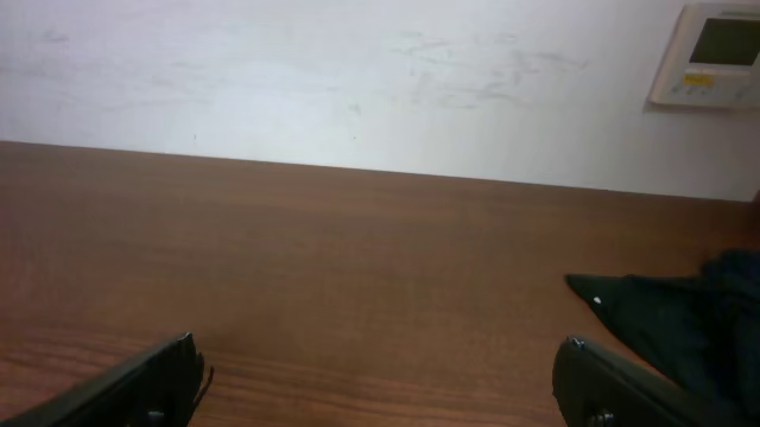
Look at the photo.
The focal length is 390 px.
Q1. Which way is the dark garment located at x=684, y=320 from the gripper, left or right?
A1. right

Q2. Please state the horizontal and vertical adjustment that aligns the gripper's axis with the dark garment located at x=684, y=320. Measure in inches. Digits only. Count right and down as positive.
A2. 11.0, 6.4

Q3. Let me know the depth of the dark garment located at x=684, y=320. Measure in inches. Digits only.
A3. 13.6

